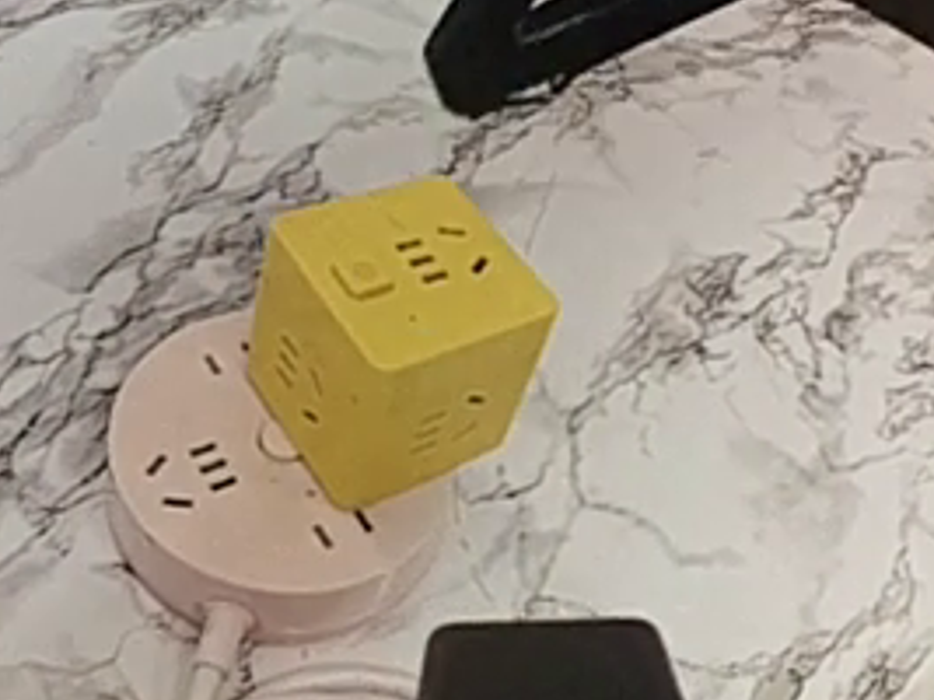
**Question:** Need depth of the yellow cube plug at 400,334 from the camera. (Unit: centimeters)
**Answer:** 28.7

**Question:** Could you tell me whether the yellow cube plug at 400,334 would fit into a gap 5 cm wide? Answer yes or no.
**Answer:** No

